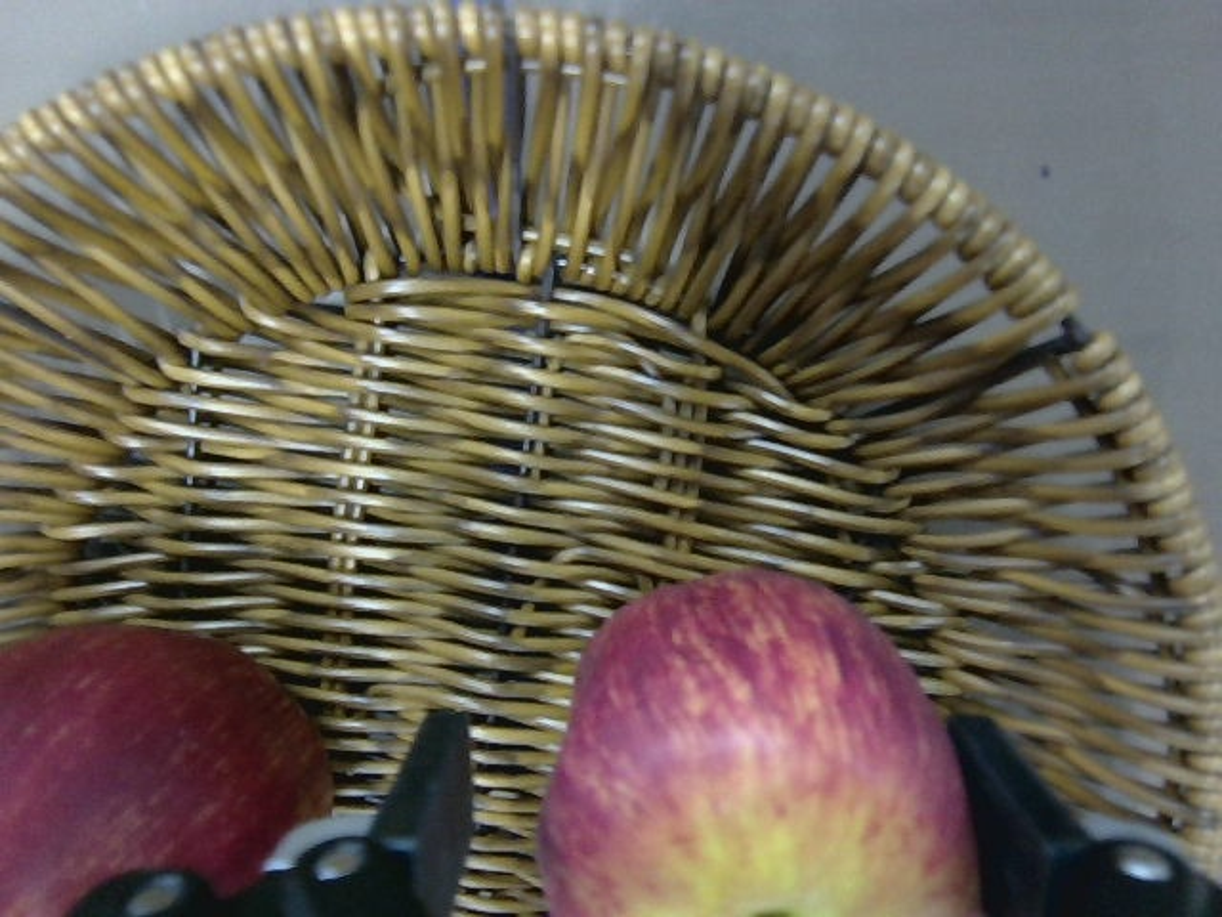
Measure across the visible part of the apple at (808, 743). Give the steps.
True size ≈ 5.4 cm
Opposite edges: (564, 743), (949, 743)
Size in the image = 949 - 564 = 385 px
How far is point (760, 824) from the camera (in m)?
0.111
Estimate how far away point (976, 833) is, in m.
0.120
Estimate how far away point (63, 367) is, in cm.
17.0
